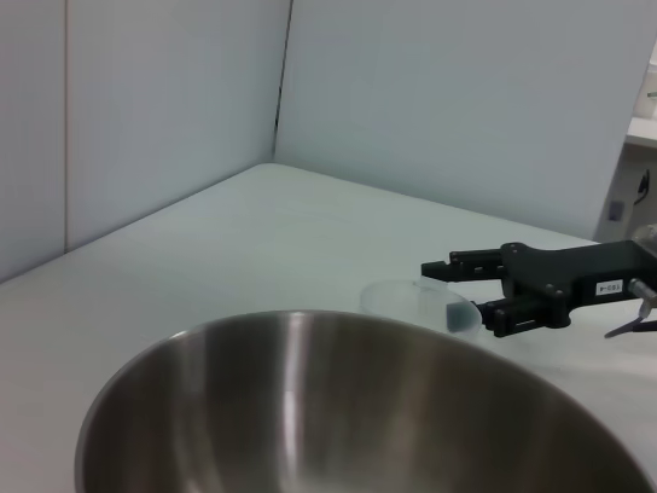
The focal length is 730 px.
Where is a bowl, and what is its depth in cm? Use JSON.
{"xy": [372, 448], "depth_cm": 38.6}
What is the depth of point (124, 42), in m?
0.623
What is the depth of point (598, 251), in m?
0.505
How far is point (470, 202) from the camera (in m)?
0.863
